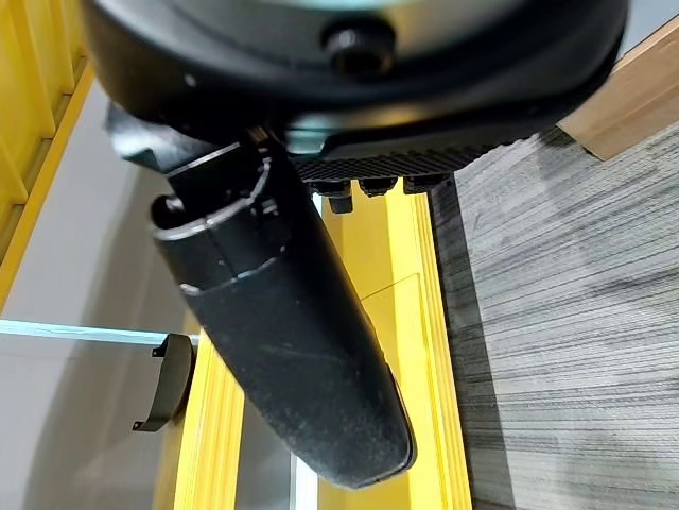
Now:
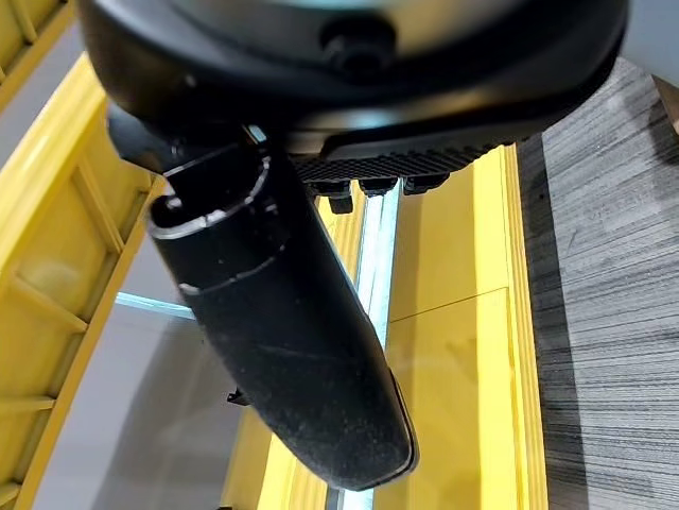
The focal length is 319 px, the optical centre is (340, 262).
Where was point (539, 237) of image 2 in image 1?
[449, 222]
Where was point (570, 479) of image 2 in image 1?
[490, 446]
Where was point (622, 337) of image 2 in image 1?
[522, 308]
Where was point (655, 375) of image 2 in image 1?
[551, 340]
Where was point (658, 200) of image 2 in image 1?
[543, 180]
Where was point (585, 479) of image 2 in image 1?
[503, 444]
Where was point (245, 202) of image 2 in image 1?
on the gripper
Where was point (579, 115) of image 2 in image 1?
hidden
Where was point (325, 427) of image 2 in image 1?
on the gripper
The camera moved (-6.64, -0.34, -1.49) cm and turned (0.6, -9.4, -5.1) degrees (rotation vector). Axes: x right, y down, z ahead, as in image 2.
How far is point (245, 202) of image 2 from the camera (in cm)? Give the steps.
Match in image 1: it moves with the camera, so can't triangulate
Estimated depth ≈ 5.3 cm
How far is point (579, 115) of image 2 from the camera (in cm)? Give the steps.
Match in image 1: hidden, so can't triangulate
Estimated depth ≈ 78.1 cm
